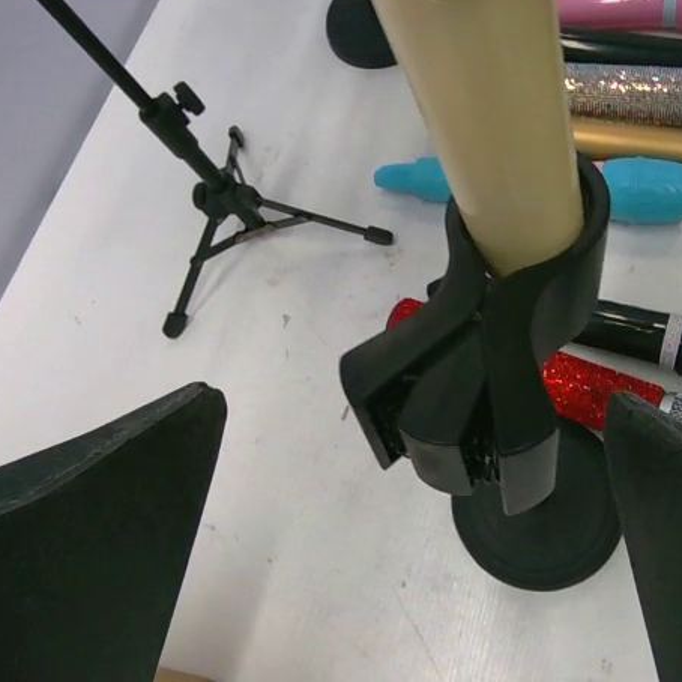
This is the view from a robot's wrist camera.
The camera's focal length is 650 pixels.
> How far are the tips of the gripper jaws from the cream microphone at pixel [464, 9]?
82 mm
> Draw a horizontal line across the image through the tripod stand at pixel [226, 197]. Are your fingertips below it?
Yes
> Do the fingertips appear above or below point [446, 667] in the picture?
Above
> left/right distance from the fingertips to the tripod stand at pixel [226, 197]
Left: 149 mm
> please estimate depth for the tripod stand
474 mm
